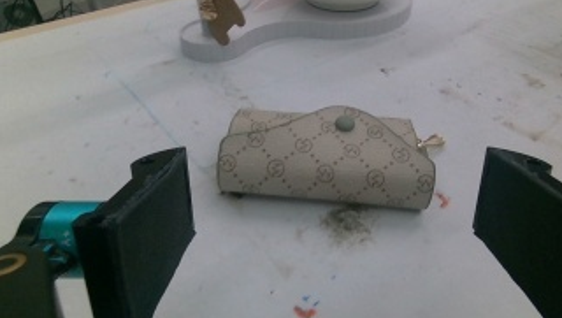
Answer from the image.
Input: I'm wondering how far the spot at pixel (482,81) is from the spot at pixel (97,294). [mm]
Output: about 306 mm
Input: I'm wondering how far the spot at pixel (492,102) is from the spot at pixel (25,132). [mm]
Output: about 323 mm
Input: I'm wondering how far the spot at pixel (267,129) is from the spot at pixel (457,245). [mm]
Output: about 111 mm
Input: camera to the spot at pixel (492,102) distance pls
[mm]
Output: about 271 mm
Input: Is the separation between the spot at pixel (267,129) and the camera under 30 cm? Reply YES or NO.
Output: YES
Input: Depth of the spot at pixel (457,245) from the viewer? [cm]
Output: about 18.2 cm
